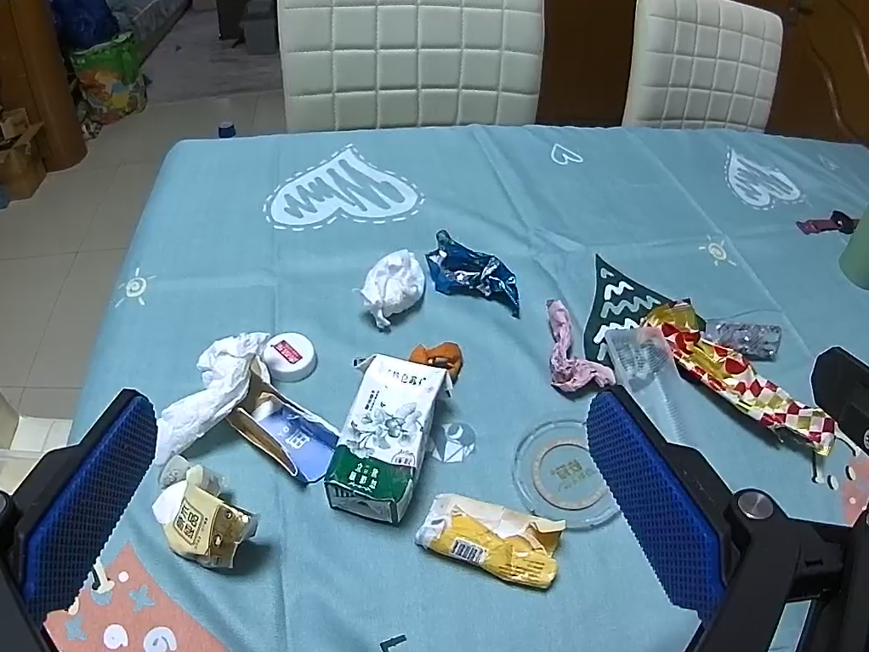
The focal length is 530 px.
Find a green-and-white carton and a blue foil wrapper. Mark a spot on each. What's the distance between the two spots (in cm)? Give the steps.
Green-and-white carton: pixel (386, 439), depth ~ 30.5 cm
Blue foil wrapper: pixel (475, 275), depth ~ 43.4 cm
Difference in the image plane ~ 12.3 cm
Depth difference = 43.4 - 30.5 = 12.9 cm
Distance = sqrt(difference in the image plane**2 + depth difference**2) = sqrt(12.3**2 + 12.9**2) = 17.8 cm
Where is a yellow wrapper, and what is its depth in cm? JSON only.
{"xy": [492, 539], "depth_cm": 26.5}
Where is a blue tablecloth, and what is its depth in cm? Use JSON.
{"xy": [543, 184], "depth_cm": 57.9}
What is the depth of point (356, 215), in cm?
53.0
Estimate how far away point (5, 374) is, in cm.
125.6
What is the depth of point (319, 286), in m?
0.455
